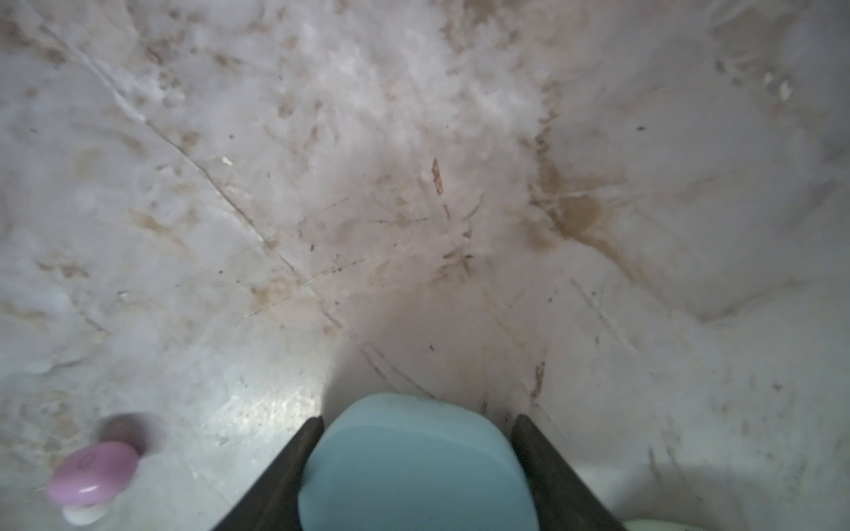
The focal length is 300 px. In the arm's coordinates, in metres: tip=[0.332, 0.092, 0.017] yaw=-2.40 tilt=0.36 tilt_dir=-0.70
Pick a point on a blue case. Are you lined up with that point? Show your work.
Blue case: at (413, 473)
Spot straight below the gripper: (415, 432)
Gap right in the image: about 0.000 m
Gap up in the image: about 0.005 m (measured parallel to the ground, though from here the point appears below the landing spot)
Image right, in the arm's axes = (cos(yaw), sin(yaw)) = (cos(-2.40), sin(-2.40)) = (-0.737, -0.675)
Image up, in the arm's axes = (-sin(yaw), cos(yaw)) = (0.675, -0.737)
Move = gap right * image right + gap up * image up = 0.000 * (-0.737, -0.675) + 0.005 * (0.675, -0.737) = (0.003, -0.004) m
Goal = tip + move = (0.332, 0.092) + (0.003, -0.004) = (0.335, 0.088) m
Distance to move = sqrt(0.003^2 + (-0.004)^2) = 0.005 m
Lined up (within 0.02 m)? 0.005 < 0.02, so yes
